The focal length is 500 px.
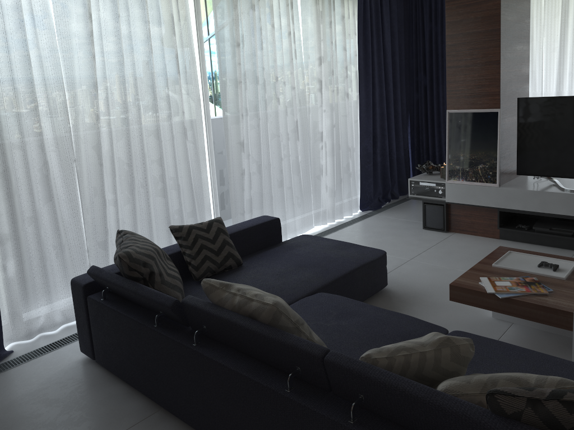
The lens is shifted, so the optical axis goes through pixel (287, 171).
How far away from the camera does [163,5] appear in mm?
3803

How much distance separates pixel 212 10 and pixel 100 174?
1810mm

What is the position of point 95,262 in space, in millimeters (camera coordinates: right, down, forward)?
(-1369, 657, 3531)

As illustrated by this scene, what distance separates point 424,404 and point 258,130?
3309 millimetres

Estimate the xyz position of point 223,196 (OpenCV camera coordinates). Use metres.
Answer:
(-0.59, 0.24, 4.58)

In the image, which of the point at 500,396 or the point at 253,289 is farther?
the point at 253,289

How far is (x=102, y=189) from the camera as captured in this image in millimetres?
3477

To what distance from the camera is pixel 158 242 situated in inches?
155

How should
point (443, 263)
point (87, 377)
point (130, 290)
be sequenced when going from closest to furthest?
point (130, 290) → point (87, 377) → point (443, 263)

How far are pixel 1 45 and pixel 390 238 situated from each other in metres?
3.59

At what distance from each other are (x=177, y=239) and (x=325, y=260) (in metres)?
1.01

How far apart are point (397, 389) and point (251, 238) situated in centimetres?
232

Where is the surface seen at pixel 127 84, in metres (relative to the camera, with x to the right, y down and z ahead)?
(-1.17, -0.64, 3.64)

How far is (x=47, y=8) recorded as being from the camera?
3.17 meters

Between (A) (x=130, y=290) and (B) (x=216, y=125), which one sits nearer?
(A) (x=130, y=290)

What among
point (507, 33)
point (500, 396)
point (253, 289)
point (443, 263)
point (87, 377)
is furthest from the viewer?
point (507, 33)

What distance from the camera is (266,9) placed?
452 cm

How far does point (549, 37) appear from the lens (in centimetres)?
537

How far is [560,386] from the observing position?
4.76ft

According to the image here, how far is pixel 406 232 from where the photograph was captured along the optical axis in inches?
196

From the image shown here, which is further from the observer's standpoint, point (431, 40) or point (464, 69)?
point (431, 40)

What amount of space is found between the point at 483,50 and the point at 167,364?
12.1ft

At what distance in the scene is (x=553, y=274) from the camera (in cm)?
288
